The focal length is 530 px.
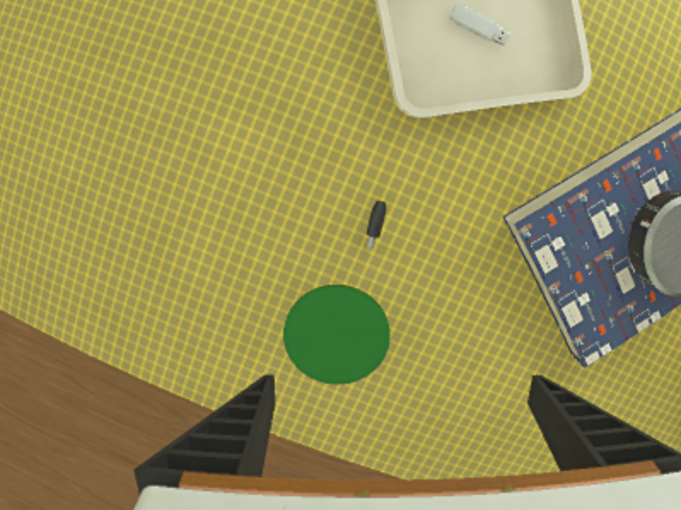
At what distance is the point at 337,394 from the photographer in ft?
1.56

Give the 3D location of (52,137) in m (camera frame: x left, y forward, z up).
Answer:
(0.259, 0.424, 0.106)

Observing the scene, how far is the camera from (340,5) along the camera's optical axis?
39.6cm

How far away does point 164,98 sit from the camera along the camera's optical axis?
1.364 ft

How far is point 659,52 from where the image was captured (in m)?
0.39

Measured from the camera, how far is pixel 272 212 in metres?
0.44

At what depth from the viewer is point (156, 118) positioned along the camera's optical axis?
420 millimetres

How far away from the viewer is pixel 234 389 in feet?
1.56

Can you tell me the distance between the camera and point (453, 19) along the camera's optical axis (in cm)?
38.8

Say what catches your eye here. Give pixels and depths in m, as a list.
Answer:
- book [601,219]: 0.397 m
- USB stick [478,24]: 0.387 m
- plug [376,222]: 0.425 m
- coaster [337,335]: 0.457 m
- can [676,243]: 0.364 m

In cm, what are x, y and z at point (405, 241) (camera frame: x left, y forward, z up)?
(-5.4, 44.1, 1.1)
